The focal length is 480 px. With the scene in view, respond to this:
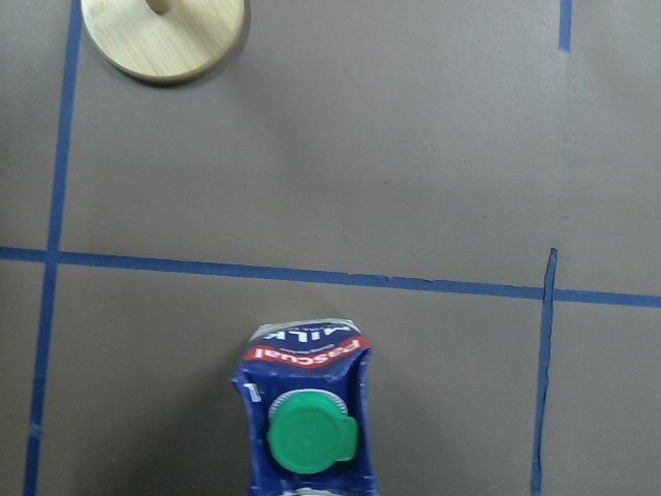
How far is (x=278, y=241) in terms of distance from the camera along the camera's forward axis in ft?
1.274

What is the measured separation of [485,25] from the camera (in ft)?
1.326

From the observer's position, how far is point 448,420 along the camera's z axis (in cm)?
39.1

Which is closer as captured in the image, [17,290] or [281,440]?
[281,440]

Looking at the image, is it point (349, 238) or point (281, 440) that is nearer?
point (281, 440)

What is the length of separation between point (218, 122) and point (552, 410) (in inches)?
14.25

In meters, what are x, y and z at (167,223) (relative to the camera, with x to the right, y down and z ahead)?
(-0.130, -0.021, 0.384)

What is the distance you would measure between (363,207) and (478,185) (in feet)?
0.323

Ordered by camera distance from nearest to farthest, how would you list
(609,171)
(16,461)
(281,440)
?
(281,440), (16,461), (609,171)

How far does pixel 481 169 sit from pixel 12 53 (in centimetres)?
39.2

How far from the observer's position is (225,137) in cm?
38.9

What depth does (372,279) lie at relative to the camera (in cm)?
39.2

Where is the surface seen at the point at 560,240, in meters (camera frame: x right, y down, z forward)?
(0.192, -0.008, 0.401)

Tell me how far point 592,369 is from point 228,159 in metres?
0.347

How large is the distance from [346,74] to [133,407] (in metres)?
0.318

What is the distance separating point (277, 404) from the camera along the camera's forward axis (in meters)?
0.200

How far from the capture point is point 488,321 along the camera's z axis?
0.396m

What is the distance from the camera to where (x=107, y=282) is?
0.380 metres

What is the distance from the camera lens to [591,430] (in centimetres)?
39.7

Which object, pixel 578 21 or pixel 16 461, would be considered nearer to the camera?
pixel 16 461

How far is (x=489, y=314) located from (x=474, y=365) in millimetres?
43

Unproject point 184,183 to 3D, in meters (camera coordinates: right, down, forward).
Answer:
(-0.118, -0.054, 0.386)

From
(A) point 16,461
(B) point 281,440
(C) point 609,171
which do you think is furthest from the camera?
(C) point 609,171
